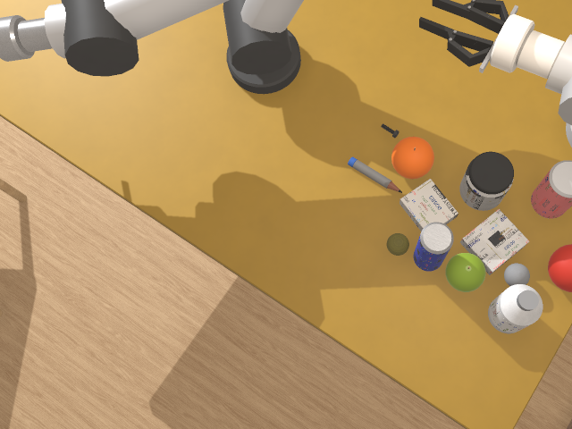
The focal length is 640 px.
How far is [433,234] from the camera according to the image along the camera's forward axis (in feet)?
3.30

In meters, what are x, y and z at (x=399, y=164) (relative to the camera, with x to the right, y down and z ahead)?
(0.203, -0.090, 1.130)

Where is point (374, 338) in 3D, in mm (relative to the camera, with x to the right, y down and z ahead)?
(154, 214, 1099)

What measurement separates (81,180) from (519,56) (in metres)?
1.61

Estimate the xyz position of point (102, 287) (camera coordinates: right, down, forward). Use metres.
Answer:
(-0.576, 0.229, 2.051)

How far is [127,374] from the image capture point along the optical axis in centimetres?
196.1

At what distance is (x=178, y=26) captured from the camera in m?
1.33

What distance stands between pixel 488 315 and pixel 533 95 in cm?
43.8

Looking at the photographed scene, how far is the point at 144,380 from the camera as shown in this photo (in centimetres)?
195.0

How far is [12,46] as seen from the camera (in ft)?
3.41

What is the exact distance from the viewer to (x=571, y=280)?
102.9cm

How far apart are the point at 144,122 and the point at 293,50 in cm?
32.4

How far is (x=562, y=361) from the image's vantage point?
6.022 feet

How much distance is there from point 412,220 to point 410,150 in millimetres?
128

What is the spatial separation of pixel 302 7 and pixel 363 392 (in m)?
1.11

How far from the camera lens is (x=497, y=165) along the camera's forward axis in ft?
3.50

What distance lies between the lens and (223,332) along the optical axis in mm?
1968

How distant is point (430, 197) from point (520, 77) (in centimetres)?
31.7
